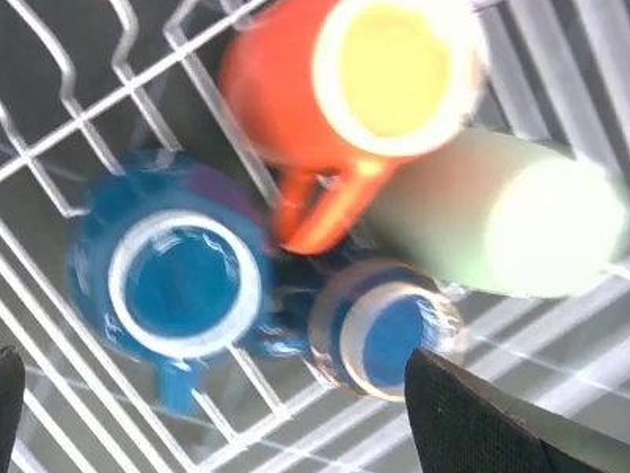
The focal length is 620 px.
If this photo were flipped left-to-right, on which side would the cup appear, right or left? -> left
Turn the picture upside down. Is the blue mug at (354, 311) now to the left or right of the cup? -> right
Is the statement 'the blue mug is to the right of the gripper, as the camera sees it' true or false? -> true
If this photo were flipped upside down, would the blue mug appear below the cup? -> no
